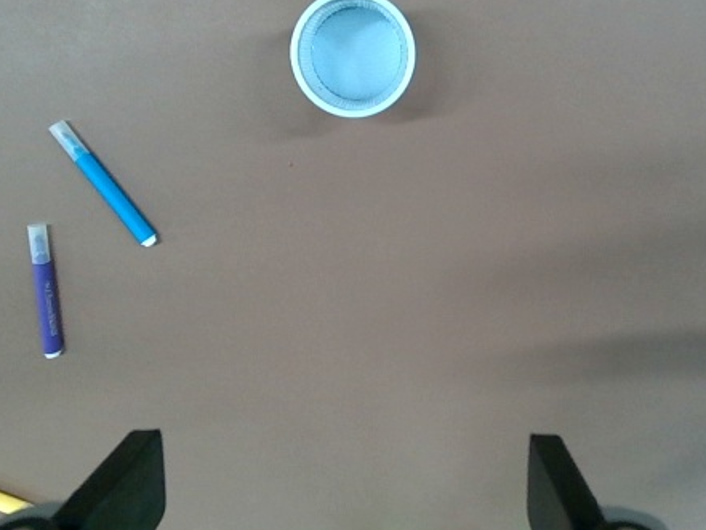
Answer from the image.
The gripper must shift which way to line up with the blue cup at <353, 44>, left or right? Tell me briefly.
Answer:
With the gripper as reference, the blue cup at <353, 44> sits to the left.
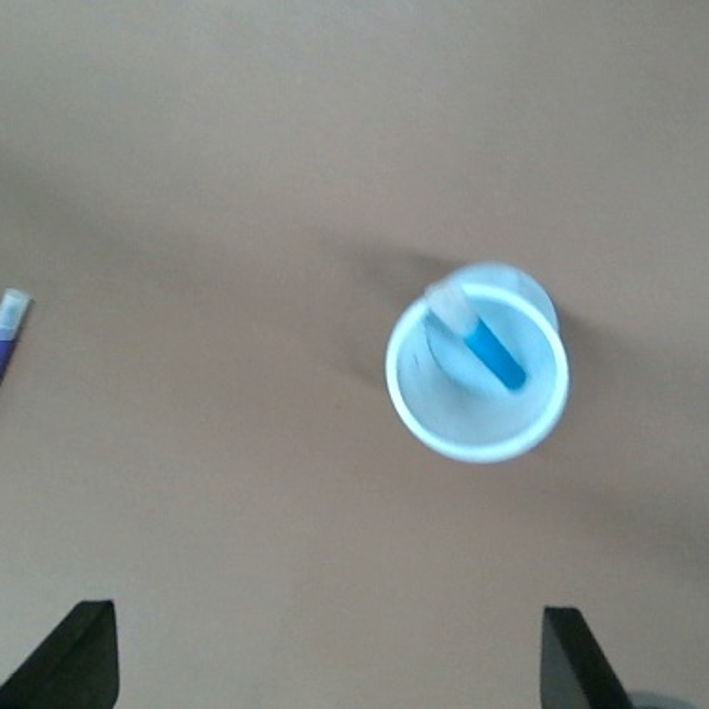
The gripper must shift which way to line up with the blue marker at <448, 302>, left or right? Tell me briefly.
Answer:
With the gripper as reference, the blue marker at <448, 302> sits to the right.
